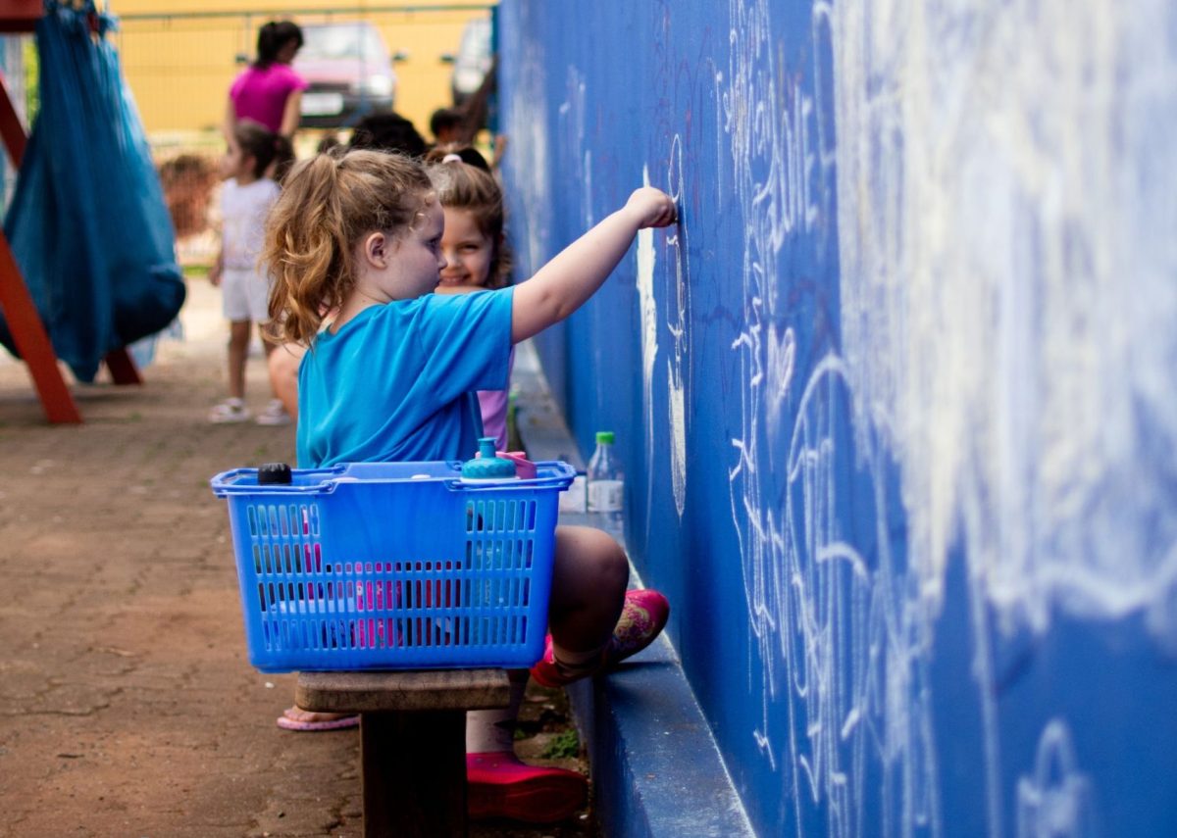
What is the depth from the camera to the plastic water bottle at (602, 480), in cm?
481.6
